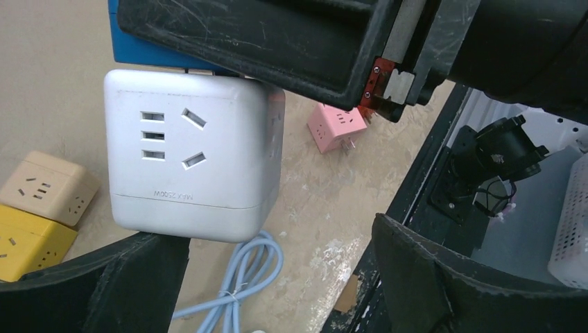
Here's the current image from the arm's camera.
### If a robot mixed up left and right and fetched what it thought was the left one of the yellow cube @ [35, 238] and the white plastic cube socket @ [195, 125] in this image, which would it bring, the white plastic cube socket or the yellow cube @ [35, 238]?
The white plastic cube socket.

### Judged from the camera's view, is the sentence 'the yellow cube @ [35, 238] is not on the gripper's right' false or true?
True.

### Sliding a ruler held flat across the picture from its top edge downward, which of the white plastic cube socket or the yellow cube @ [35, 238] does the ruler reach first?
The white plastic cube socket.

### Suppose the yellow cube @ [35, 238] and the white plastic cube socket traded spots. Would the yellow cube @ [35, 238] then be farther from the camera than the white plastic cube socket?
No.

### Reading the image line by line, starting at the top like a page of text, which of the white plastic cube socket or the yellow cube @ [35, 238] comes earlier?
The white plastic cube socket.

### Pulled directly away from the camera, would the white plastic cube socket lead the way ahead of the yellow cube @ [35, 238]?
No.

